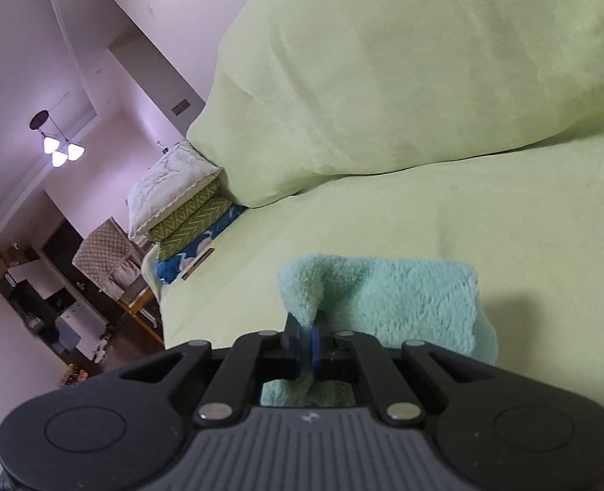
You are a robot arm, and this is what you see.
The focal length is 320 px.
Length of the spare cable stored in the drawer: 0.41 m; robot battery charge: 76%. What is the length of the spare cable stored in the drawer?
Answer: The spare cable is 0.41 m long.
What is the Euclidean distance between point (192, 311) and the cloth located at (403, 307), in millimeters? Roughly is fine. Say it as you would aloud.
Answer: seven hundred three millimetres
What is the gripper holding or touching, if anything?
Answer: A light teal fuzzy cloth
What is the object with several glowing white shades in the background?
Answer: It is a ceiling light fixture.
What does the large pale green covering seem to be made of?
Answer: It seems to be made of woven fabric.
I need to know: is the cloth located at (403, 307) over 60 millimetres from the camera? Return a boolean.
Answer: true
